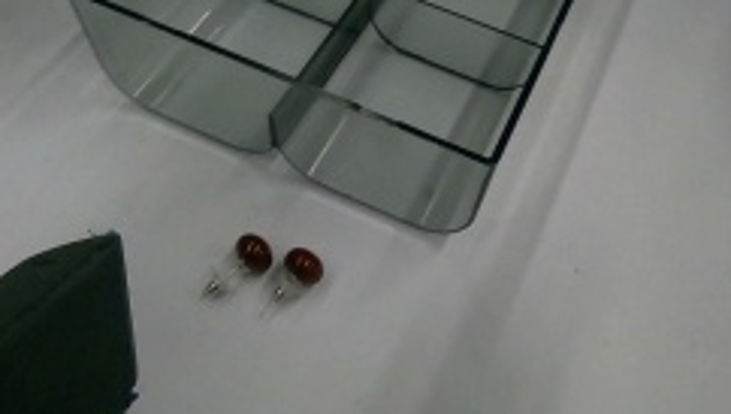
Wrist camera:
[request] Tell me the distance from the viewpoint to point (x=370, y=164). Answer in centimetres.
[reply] That's 17.7 cm.
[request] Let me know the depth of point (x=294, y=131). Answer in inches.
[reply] Depth: 7.1 in.
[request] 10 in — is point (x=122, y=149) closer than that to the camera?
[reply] yes
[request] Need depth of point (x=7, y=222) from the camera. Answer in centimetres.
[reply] The depth is 19.3 cm.
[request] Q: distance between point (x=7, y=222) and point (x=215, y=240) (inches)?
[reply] 2.4 in or so.
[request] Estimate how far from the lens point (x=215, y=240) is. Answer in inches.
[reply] Depth: 7.6 in.
